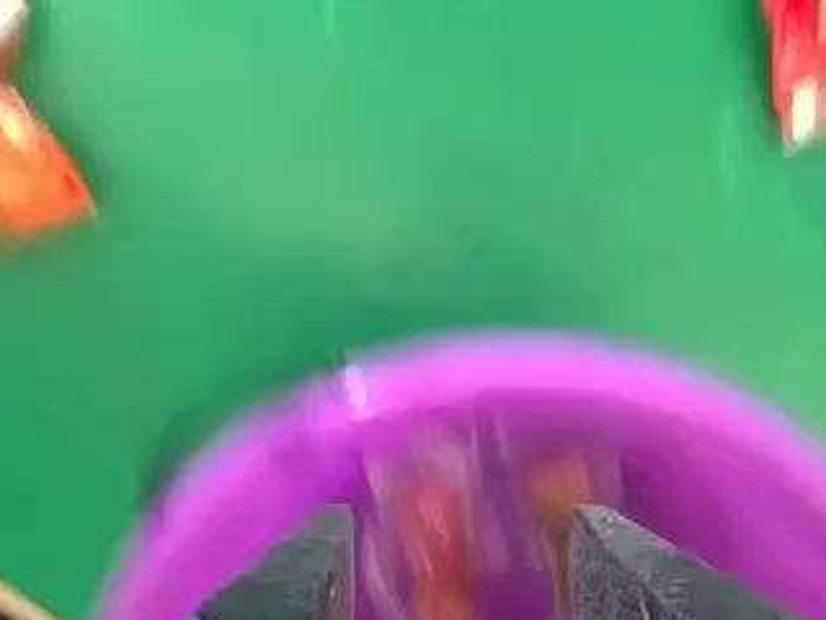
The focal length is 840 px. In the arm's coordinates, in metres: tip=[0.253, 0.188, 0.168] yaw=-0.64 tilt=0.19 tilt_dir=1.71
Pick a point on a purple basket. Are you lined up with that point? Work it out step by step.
Purple basket: pixel (773, 497)
Spot straight below the gripper: (503, 347)
Error right in the picture ≈ 0.050 m
Error up in the picture ≈ -0.007 m
Picture right, in the arm's axes = (cos(yaw), sin(yaw)) = (cos(-0.64), sin(-0.64)) = (0.802, -0.597)
Picture up, in the arm's axes = (-sin(yaw), cos(yaw)) = (0.597, 0.802)
Move = error right * picture right + error up * picture up = 0.050 * (0.802, -0.597) + (-0.007) * (0.597, 0.802) = (0.036, -0.035) m
Goal = tip + move = (0.253, 0.188) + (0.036, -0.035) = (0.289, 0.153) m
Length of the move = sqrt(0.036^2 + (-0.035)^2) = 0.050 m
Lined up (within 0.02 m)? 0.050 >= 0.02, so no
